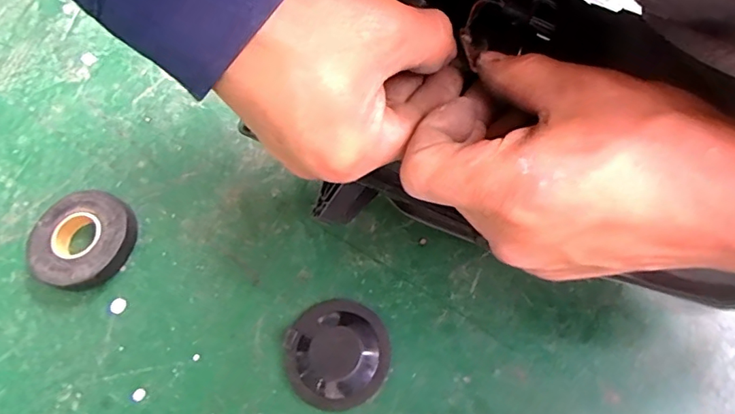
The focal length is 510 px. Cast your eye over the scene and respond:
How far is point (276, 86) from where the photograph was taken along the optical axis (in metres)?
0.181

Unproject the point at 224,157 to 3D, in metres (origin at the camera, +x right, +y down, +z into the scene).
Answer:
(-0.139, -0.049, 0.515)

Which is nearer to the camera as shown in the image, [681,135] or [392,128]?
[681,135]

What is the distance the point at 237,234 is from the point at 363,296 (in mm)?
132

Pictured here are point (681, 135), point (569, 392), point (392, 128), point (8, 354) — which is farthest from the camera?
point (8, 354)

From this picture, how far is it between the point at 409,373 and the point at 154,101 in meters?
0.376

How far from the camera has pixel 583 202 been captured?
0.162m

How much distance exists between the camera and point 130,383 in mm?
439

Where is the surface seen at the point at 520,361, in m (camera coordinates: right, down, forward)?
(0.123, 0.123, 0.408)

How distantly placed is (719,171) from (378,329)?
0.993ft

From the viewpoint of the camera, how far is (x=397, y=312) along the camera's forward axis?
0.433 m

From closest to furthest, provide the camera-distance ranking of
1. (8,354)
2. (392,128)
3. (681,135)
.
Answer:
(681,135), (392,128), (8,354)

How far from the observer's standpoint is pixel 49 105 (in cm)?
56.3

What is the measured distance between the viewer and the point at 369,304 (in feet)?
1.438

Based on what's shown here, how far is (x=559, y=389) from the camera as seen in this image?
1.303 ft

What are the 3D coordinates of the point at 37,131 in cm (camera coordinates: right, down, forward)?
(-33.5, -7.9, 54.9)

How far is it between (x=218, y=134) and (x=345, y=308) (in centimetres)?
22.7

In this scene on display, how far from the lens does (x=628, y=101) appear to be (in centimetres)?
16.8

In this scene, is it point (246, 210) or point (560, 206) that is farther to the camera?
point (246, 210)

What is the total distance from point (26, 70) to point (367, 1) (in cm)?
54.9

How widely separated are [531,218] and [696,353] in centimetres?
32.3

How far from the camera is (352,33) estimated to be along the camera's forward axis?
180 millimetres
